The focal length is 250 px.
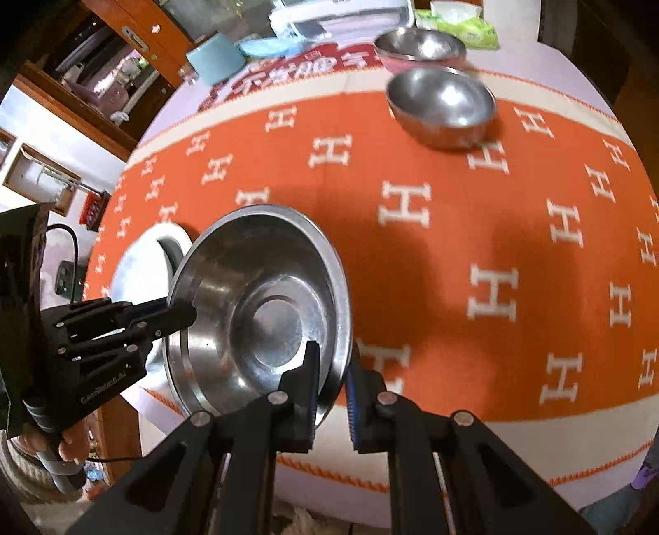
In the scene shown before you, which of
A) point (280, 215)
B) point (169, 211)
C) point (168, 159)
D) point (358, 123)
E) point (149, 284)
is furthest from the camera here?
point (168, 159)

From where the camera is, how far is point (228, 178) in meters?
0.296

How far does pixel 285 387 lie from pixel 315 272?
8.2 cm

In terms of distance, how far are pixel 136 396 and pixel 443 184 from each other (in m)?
0.488

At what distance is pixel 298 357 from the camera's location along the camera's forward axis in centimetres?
16.3

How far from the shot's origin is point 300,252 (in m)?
0.156

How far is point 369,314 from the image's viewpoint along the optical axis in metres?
0.205

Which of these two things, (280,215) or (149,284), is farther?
(149,284)

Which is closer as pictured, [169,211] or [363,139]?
[363,139]

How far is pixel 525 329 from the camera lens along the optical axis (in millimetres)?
161

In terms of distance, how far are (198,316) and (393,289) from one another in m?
0.158

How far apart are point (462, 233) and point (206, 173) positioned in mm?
345

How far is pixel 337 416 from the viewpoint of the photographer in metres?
0.191

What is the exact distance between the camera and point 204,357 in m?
0.166

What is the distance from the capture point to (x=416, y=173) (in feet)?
0.723

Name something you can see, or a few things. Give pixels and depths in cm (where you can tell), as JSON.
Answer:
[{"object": "green tissue pack", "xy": [461, 24]}, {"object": "basin", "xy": [263, 317], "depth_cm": 17.9}, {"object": "white appliance", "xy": [341, 16]}]

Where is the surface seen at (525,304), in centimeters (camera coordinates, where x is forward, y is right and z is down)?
(16.5, 16.4, 1.8)

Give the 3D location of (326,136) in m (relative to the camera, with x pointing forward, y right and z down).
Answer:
(0.264, -0.005, -0.174)
